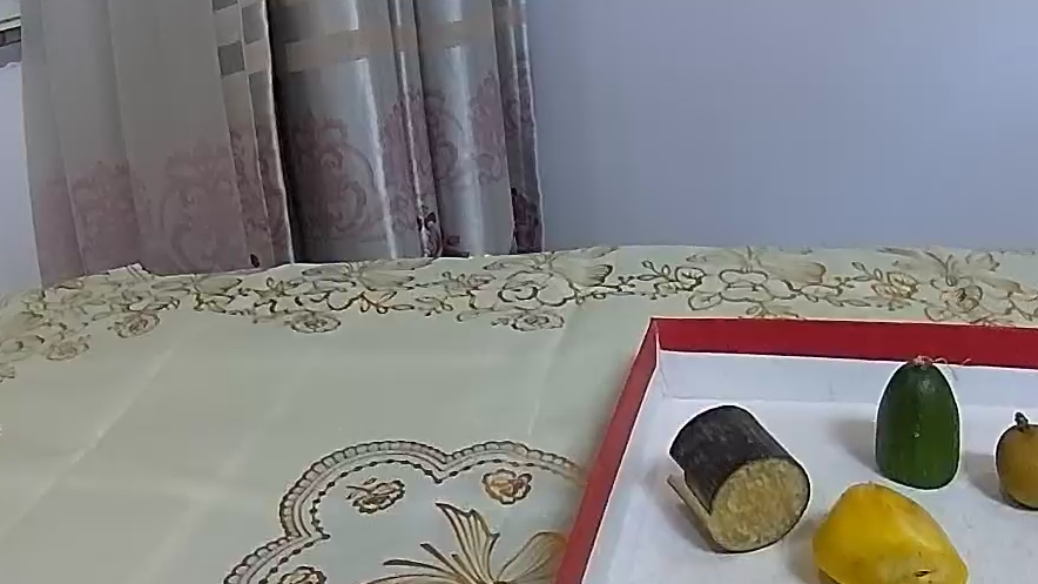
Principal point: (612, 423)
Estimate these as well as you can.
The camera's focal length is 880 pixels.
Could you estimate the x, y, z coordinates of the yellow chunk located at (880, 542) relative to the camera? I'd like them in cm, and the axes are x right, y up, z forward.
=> (7.6, -3.5, 22.7)
